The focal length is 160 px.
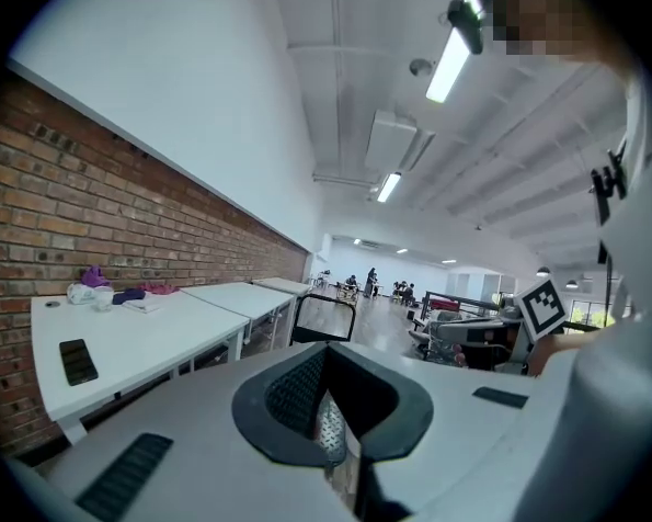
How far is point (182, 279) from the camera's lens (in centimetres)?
88.4

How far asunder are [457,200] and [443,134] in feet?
7.474

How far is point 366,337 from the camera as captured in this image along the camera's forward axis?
276.9cm

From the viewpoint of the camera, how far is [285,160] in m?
1.730

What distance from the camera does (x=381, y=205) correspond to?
4.517 meters

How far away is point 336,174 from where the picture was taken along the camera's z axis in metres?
3.379

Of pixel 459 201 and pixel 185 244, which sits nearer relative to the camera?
pixel 185 244

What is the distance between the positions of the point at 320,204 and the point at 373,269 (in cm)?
276.5

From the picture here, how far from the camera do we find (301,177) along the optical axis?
7.891 ft

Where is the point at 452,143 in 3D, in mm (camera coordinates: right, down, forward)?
(1996, -1864, 1914)

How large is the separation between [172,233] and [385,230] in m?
4.572

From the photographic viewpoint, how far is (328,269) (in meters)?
5.787

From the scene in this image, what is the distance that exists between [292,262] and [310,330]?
217.0cm

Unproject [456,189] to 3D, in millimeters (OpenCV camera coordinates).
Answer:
(2949, -1627, 3018)

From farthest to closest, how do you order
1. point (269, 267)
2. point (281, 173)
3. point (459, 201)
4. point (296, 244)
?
point (459, 201) → point (296, 244) → point (269, 267) → point (281, 173)

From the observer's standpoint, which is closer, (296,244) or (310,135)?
(310,135)

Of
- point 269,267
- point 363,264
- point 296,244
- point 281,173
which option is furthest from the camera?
point 363,264

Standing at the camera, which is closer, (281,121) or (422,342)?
(281,121)

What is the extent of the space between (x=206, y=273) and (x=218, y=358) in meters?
0.868

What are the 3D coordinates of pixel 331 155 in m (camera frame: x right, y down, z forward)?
(0.107, -1.951, 2.747)

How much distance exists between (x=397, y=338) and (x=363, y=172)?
3521mm

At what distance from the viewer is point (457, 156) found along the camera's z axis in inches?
83.57

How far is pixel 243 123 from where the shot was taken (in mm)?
906
